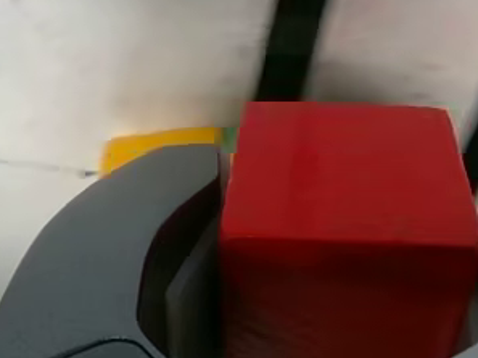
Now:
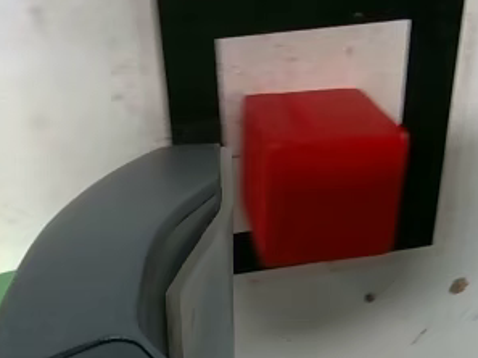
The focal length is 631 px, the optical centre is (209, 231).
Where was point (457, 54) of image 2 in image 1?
out of view
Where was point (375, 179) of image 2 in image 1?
moved
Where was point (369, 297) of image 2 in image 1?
hidden
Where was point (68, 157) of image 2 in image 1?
[161, 18]
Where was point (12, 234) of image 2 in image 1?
[79, 84]
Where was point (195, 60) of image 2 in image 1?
out of view
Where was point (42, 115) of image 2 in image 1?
out of view
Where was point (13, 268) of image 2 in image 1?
[69, 120]
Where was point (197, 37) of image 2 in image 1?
out of view
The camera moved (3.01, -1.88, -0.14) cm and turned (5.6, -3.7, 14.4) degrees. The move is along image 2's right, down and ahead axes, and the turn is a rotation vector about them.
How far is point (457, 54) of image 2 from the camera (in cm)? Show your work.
Match in image 1: out of view, so can't triangulate
Depth by eye ~ 20.5 cm
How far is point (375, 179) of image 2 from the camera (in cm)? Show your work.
Match in image 1: it moved, so can't triangulate
Depth by eye ~ 17.4 cm
